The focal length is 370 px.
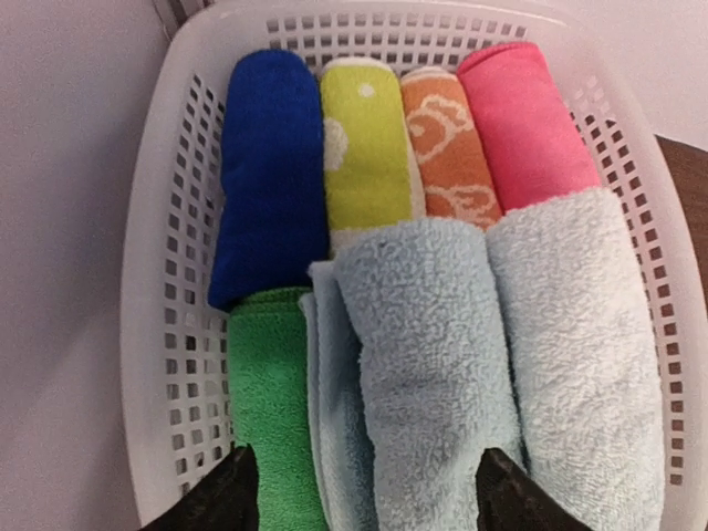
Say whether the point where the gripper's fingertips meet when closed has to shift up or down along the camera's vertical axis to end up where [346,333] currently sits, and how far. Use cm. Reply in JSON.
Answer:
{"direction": "up", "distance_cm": 3.3}

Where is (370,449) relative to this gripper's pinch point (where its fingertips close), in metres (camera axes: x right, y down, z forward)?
(0.001, 0.008, 0.029)

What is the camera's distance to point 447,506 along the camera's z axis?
0.323 ft

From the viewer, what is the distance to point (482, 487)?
0.087 meters

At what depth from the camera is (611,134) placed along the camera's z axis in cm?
17.6

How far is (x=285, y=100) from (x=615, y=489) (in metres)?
0.223

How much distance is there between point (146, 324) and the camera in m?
0.122

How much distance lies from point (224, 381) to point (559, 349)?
0.144 metres

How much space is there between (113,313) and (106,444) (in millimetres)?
61

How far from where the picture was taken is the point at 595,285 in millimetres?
109

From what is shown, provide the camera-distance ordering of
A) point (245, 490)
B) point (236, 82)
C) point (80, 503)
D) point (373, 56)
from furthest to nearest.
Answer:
point (373, 56) > point (236, 82) > point (80, 503) > point (245, 490)

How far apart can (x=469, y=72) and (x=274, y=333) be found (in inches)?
7.39

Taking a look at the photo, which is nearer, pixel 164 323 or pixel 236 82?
pixel 164 323

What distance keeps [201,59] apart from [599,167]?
0.236 metres

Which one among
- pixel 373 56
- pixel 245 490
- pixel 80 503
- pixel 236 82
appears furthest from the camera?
pixel 373 56

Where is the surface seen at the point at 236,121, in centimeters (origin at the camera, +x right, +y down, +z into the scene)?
(-6.6, -8.1, 17.4)

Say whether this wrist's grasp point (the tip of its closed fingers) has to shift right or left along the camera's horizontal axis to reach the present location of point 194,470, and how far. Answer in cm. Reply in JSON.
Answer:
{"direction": "left", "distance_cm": 7.1}

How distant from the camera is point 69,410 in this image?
0.374ft

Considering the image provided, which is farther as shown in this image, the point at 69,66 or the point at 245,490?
the point at 69,66

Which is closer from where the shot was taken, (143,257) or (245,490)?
(245,490)

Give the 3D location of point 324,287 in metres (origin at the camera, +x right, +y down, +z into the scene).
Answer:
(-0.013, 0.003, 0.127)

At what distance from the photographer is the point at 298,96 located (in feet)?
0.586

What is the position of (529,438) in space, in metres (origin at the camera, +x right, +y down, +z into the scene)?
(0.058, 0.056, 0.113)

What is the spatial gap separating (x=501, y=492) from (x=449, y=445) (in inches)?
1.22

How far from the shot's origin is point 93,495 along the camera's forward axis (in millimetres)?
111

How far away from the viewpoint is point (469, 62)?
0.202 m

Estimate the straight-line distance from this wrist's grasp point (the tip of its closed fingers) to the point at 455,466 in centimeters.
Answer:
2.9
